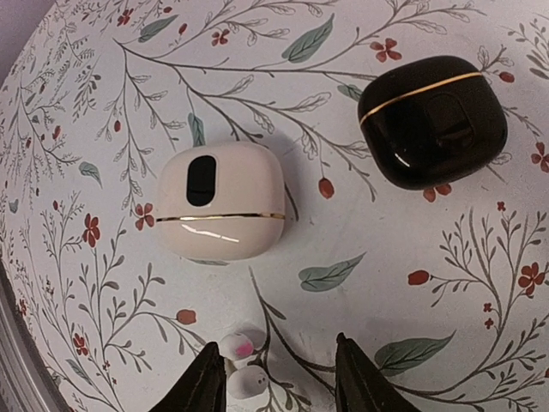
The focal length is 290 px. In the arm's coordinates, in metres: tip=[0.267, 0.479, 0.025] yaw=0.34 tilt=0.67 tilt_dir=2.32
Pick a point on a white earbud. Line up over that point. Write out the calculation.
White earbud: pixel (249, 382)
Spot straight below the gripper: (291, 341)
Error right in the picture ≈ -0.016 m
Error up in the picture ≈ -0.018 m
Picture right, in the arm's axes = (cos(yaw), sin(yaw)) = (cos(0.34), sin(0.34)) = (0.943, 0.333)
Picture up, in the arm's axes = (-sin(yaw), cos(yaw)) = (-0.333, 0.943)
Move = error right × picture right + error up × picture up = -0.016 × (0.943, 0.333) + (-0.018) × (-0.333, 0.943) = (-0.009, -0.022) m
Target = tip + move = (0.267, 0.479) + (-0.009, -0.022) = (0.258, 0.457) m
Length of the move = √((-0.009)² + (-0.022)²) = 0.024 m
Lined up already (within 0.02 m)? 0.024 ≥ 0.02, so no
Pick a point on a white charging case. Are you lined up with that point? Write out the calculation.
White charging case: pixel (220, 205)
Spot straight below the gripper: (291, 341)
Error right in the picture ≈ -0.016 m
Error up in the picture ≈ 0.052 m
Picture right, in the arm's axes = (cos(yaw), sin(yaw)) = (cos(0.34), sin(0.34)) = (0.943, 0.333)
Picture up, in the arm's axes = (-sin(yaw), cos(yaw)) = (-0.333, 0.943)
Move = error right × picture right + error up × picture up = -0.016 × (0.943, 0.333) + 0.052 × (-0.333, 0.943) = (-0.032, 0.044) m
Target = tip + move = (0.267, 0.479) + (-0.032, 0.044) = (0.235, 0.523) m
Length of the move = √((-0.032)² + 0.044²) = 0.054 m
Lined up (within 0.02 m)? 0.054 ≥ 0.02, so no
